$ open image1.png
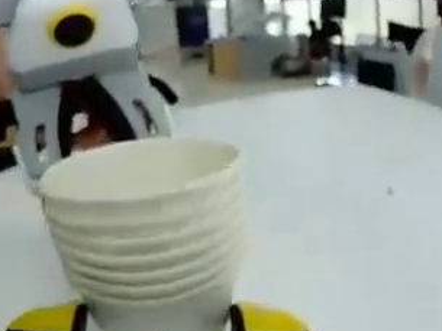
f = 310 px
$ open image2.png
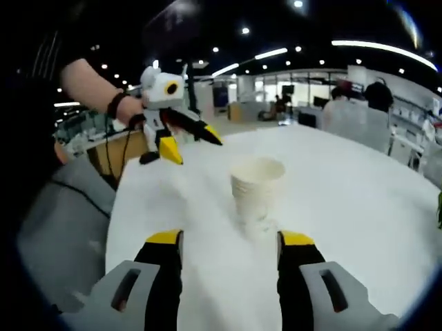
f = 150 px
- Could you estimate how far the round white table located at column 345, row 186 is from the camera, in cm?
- 30.4 cm
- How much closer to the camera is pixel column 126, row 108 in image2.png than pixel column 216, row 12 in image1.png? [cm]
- 499.9 cm
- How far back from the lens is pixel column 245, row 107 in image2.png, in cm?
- 493.0 cm
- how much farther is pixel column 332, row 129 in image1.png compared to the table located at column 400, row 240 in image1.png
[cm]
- 30.0 cm
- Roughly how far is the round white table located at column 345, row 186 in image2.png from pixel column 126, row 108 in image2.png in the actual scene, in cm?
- 56.2 cm
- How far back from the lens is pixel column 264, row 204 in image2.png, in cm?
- 17.8 cm
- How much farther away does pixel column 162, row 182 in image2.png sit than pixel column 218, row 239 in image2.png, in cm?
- 17.0 cm
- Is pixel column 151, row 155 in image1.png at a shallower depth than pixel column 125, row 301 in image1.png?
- No
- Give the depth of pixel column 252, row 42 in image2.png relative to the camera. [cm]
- 314.7 cm
